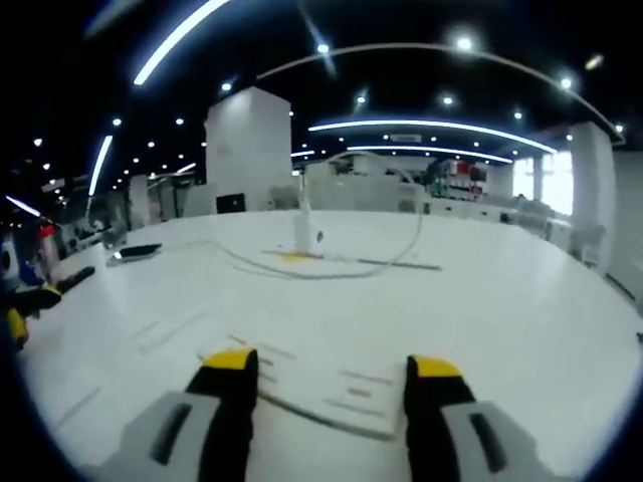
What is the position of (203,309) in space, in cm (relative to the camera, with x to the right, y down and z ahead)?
(-12.6, 5.5, 18.6)

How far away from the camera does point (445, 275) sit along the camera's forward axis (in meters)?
0.250

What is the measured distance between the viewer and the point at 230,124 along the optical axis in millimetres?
2547

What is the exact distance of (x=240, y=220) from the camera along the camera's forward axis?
0.819 m

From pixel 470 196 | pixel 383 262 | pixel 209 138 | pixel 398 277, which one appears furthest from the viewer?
pixel 470 196

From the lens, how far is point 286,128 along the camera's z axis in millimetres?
3152

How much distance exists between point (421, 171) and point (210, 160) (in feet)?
14.848

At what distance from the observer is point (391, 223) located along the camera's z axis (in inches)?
24.50

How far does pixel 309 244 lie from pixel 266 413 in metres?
0.267

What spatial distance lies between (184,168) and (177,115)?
5.161 feet

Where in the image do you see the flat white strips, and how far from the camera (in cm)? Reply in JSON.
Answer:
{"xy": [347, 387], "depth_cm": 10.7}

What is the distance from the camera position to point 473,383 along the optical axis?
0.091 m

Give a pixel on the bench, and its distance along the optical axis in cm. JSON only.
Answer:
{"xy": [482, 300], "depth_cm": 18.1}

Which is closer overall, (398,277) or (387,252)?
(398,277)

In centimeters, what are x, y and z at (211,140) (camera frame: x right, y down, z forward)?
(-191.2, -192.7, 274.5)

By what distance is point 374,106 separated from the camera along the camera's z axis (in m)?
3.501

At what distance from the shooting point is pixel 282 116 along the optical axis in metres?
3.003

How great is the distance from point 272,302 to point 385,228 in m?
0.420

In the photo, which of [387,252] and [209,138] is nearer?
[387,252]
